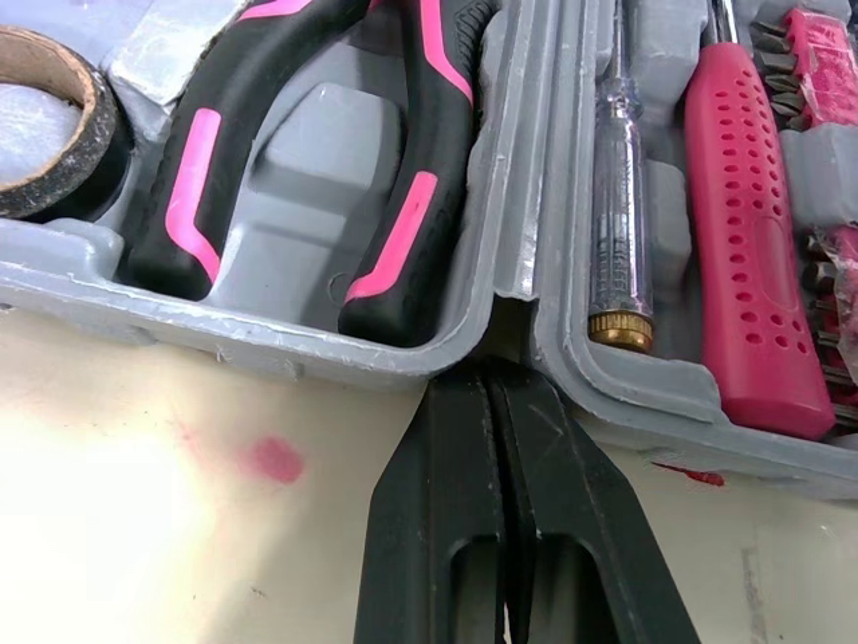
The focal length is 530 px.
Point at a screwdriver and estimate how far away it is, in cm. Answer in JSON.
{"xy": [760, 358], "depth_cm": 8.9}
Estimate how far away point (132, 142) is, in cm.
9.4
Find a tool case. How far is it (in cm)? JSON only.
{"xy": [299, 235], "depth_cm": 10.0}
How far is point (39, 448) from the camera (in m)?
0.088
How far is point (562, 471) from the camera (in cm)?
6.3
